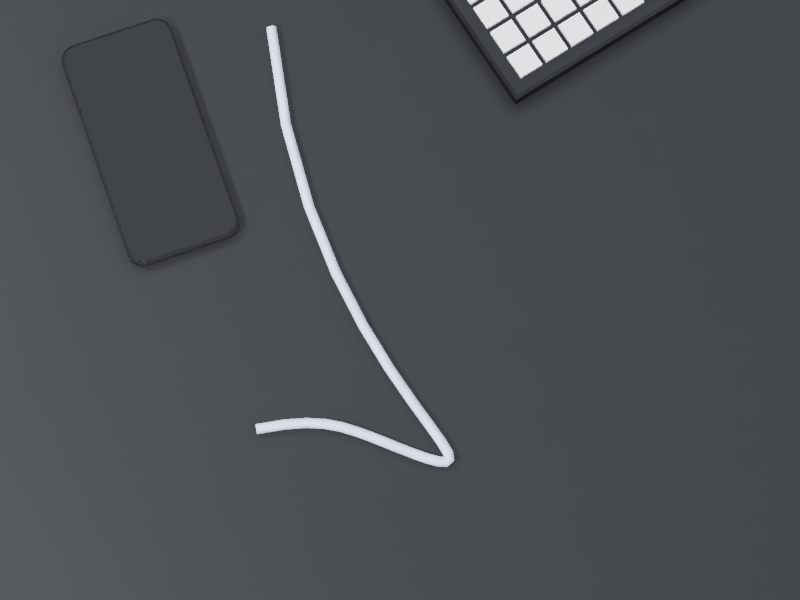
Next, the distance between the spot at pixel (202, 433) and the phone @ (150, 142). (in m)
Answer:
0.18
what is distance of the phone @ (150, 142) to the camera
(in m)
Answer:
1.96
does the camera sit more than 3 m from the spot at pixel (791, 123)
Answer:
no
